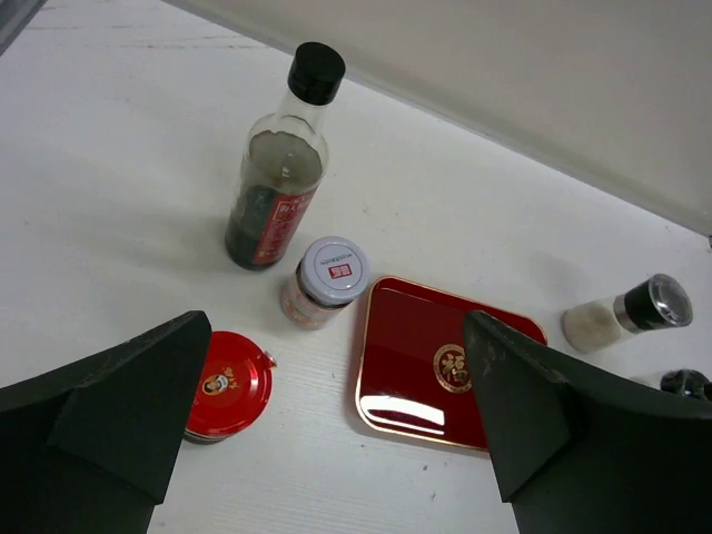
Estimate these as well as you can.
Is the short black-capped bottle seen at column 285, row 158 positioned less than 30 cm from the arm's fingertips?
Yes.
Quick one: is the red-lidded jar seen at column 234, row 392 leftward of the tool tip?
Yes.
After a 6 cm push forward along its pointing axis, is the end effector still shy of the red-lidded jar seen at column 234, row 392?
No.
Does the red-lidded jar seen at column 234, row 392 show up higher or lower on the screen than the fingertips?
Lower.
